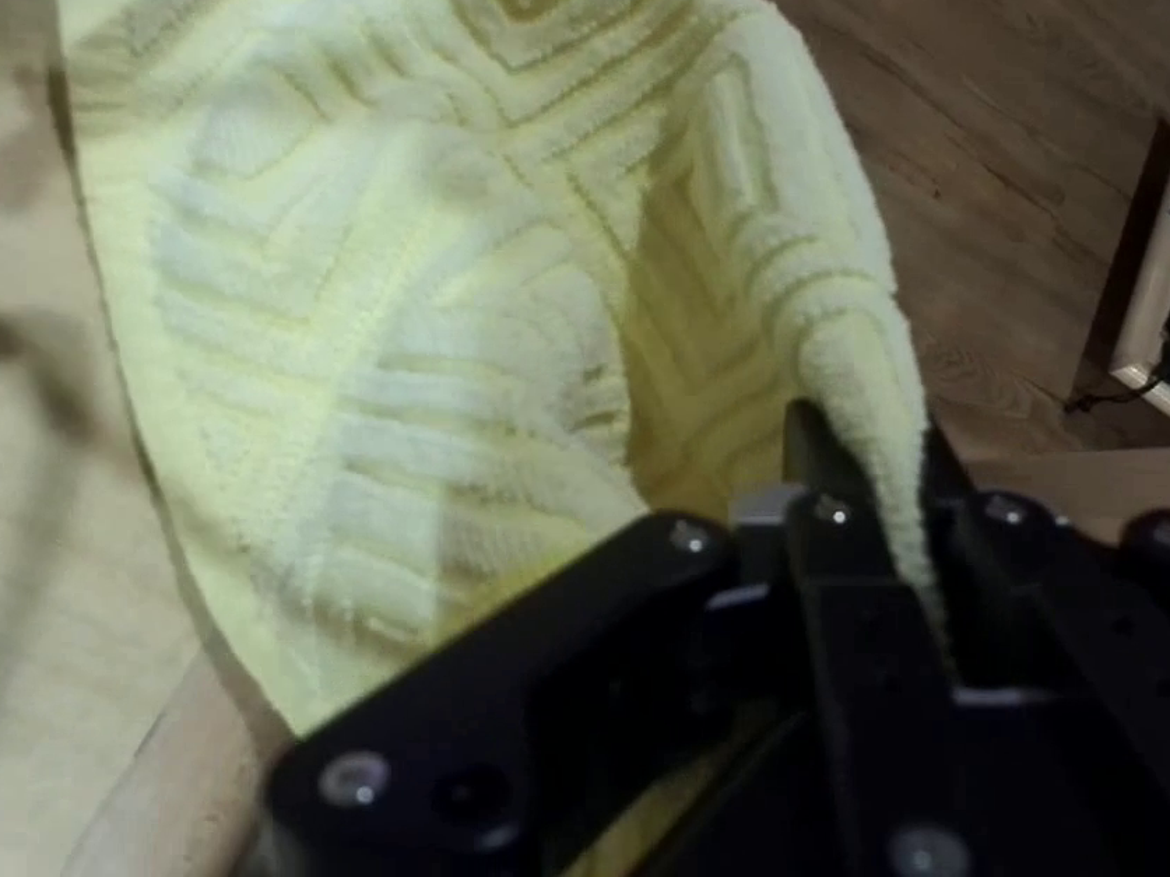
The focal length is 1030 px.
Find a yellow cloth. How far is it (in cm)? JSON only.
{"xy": [485, 221], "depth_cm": 20.6}
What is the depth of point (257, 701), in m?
0.18
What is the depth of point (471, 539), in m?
0.18
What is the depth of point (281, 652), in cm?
17.8
